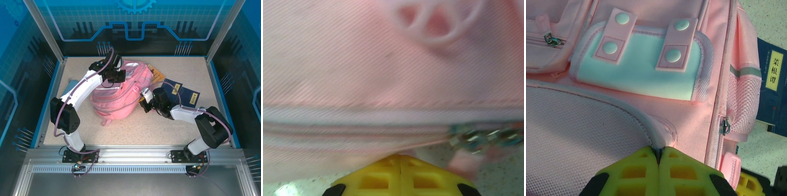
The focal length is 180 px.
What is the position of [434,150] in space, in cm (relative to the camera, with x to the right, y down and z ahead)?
(4.1, 5.2, 17.7)

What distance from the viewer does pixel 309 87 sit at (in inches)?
2.63

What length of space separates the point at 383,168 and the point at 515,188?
142 mm

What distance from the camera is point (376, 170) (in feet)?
0.24

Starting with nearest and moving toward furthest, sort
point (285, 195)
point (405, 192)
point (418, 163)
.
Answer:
1. point (405, 192)
2. point (418, 163)
3. point (285, 195)

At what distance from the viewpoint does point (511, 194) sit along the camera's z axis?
0.15 metres

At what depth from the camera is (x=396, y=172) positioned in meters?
0.07

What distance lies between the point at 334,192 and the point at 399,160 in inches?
1.25

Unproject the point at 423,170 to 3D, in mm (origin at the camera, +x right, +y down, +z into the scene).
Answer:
(12, 29, 72)

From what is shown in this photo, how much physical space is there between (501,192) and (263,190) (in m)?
0.22

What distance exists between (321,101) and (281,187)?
164 mm

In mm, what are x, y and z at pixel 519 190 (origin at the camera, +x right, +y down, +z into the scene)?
(108, 80, 151)

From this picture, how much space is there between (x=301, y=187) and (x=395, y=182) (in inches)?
6.09

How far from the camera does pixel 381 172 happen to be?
72 mm

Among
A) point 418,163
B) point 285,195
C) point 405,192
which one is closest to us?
point 405,192

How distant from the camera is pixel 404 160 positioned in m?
0.08

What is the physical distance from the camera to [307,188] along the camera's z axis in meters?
0.17

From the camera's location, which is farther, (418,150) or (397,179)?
(418,150)

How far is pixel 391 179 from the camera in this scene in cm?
6.7

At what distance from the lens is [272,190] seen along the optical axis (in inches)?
7.04

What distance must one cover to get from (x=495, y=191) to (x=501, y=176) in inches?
0.57
